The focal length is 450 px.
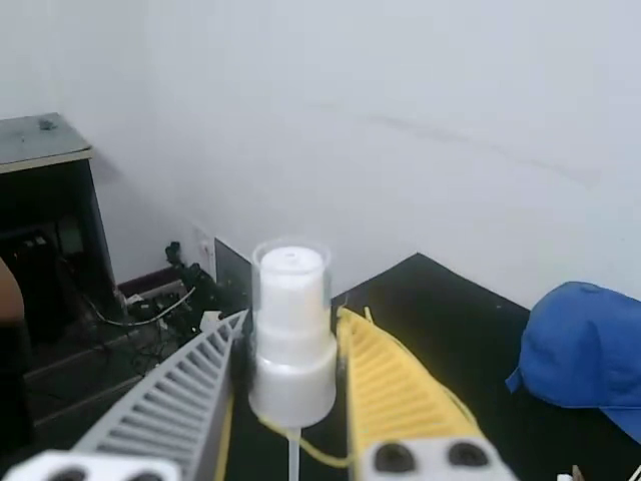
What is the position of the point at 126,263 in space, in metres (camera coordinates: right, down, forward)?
(-0.816, 0.124, 2.051)

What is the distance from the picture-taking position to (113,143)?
1.804 metres

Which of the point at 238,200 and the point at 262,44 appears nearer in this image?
the point at 262,44

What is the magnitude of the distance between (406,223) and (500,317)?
0.251 m

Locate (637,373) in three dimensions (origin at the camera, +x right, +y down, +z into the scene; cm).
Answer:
(35.7, 15.0, 49.5)

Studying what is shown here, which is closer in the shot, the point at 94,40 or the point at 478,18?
the point at 478,18

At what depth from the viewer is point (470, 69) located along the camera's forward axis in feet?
2.290

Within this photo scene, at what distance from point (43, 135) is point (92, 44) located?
41.6 centimetres

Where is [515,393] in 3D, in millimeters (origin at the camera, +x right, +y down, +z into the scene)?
(263, 202, 586)

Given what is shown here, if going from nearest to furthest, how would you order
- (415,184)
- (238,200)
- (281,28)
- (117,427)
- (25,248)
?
(117,427), (415,184), (281,28), (238,200), (25,248)

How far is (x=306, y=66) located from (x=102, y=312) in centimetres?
152.7

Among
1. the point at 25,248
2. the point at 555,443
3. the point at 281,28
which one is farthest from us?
the point at 25,248

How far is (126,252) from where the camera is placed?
202.7 cm

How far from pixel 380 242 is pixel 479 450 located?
0.895 m

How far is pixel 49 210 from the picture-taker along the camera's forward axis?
1803mm

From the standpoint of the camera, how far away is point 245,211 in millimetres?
1414

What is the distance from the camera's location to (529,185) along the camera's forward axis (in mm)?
673

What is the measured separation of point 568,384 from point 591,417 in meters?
0.064

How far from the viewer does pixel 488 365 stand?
62.8 centimetres

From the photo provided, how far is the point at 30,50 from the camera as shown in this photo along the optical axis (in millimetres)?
1636

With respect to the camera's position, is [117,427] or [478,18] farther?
[478,18]

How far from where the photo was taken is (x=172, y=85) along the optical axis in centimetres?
157.1
